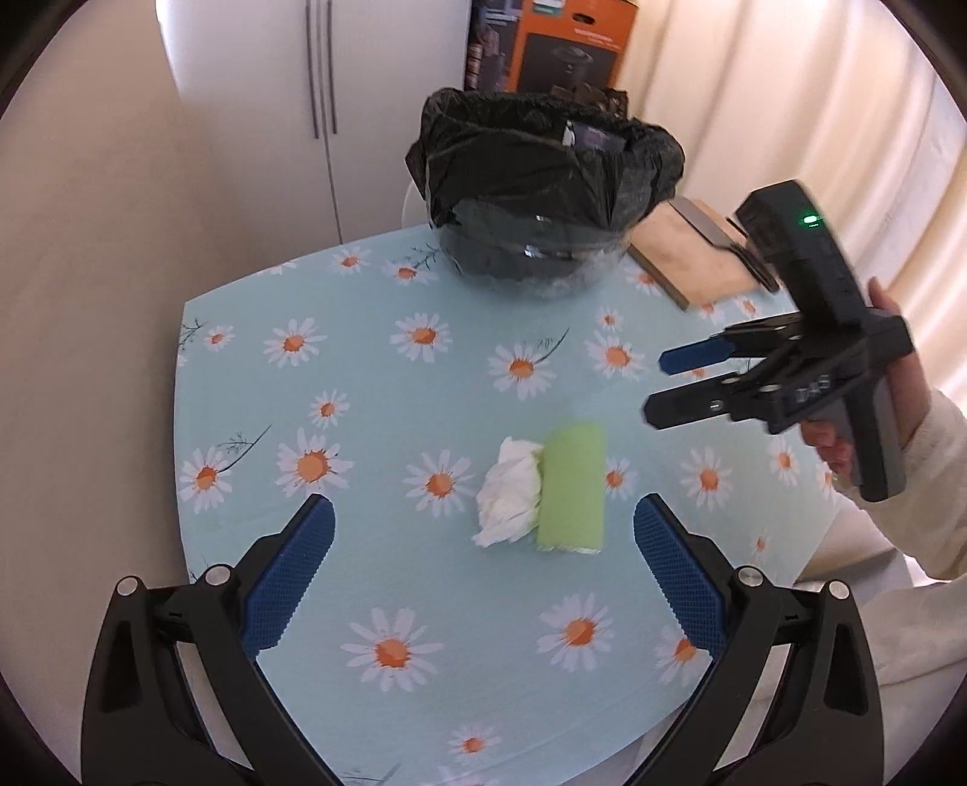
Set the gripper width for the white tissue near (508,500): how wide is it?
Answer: My estimate is 0.04 m.
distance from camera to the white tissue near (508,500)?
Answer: Estimated at 0.23 m.
